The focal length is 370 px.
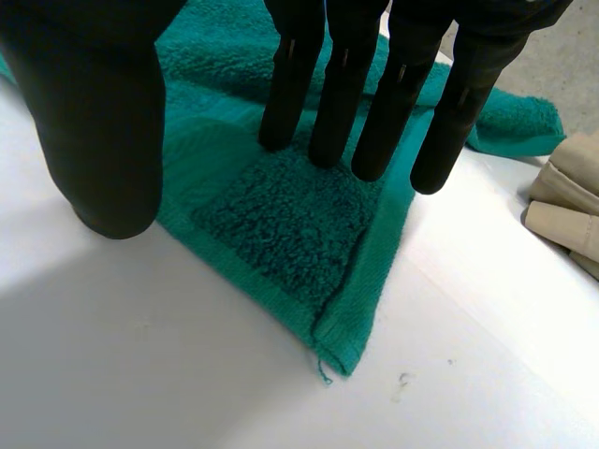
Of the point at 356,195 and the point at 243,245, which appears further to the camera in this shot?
the point at 356,195

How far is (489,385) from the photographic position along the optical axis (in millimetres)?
127

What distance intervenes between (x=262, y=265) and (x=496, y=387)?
0.093 metres

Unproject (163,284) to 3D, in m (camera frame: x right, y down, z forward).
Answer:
(-0.035, 0.017, 0.097)

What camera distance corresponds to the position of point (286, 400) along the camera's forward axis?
9.2 centimetres

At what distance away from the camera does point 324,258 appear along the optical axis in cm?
12.7

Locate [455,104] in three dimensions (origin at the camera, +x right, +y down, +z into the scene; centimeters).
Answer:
(5.3, -3.9, 12.1)

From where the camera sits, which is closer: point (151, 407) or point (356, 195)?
point (151, 407)

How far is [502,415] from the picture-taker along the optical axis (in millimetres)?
120

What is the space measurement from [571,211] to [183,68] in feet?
0.779

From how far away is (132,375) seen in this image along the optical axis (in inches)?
3.16

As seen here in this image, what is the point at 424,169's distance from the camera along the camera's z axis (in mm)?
135

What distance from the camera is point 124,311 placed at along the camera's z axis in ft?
0.289

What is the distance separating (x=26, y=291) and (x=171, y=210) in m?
0.043

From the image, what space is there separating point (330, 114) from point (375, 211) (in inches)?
1.81

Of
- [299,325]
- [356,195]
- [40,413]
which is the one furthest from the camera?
[356,195]

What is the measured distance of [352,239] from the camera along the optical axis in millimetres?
141

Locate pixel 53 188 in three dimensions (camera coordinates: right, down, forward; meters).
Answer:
(-0.067, -0.009, 0.101)

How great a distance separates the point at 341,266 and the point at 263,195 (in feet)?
0.127

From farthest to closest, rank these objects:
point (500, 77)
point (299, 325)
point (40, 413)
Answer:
1. point (500, 77)
2. point (299, 325)
3. point (40, 413)

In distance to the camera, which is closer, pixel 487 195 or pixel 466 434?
pixel 466 434

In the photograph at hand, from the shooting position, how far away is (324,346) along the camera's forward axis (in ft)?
0.348
